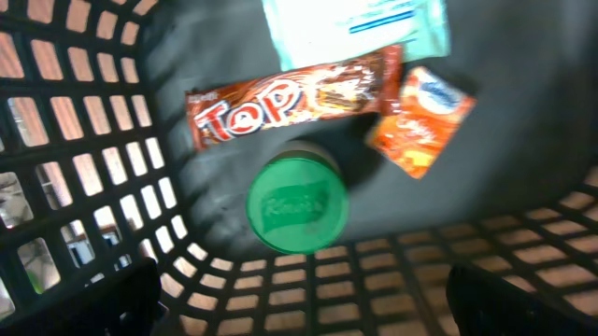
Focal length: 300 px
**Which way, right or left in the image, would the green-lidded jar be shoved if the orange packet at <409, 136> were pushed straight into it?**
Left.

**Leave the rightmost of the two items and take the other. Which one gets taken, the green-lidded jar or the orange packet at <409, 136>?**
The green-lidded jar.

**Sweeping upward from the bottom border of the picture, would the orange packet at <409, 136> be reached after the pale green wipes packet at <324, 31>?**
No.

